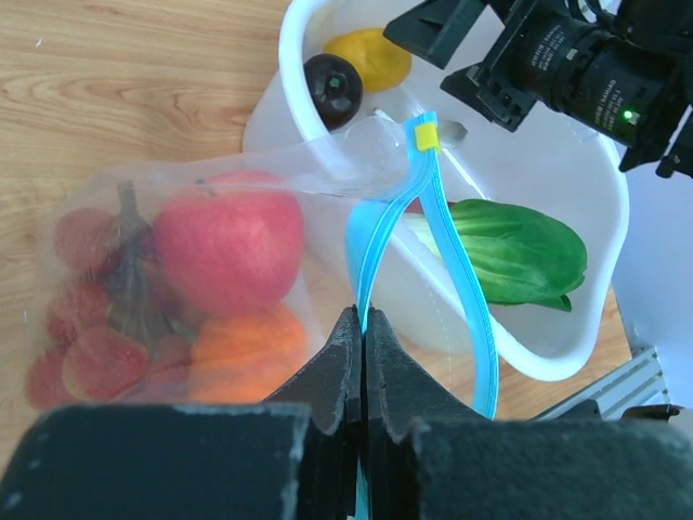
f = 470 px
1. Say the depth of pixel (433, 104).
Around 53.9 centimeters.
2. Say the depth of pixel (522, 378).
Around 53.7 centimeters.
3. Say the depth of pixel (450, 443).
Around 3.2 centimeters.
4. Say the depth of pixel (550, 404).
Around 55.6 centimeters.
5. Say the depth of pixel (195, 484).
Around 3.1 centimeters.
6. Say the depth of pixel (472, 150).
Around 55.1 centimeters.
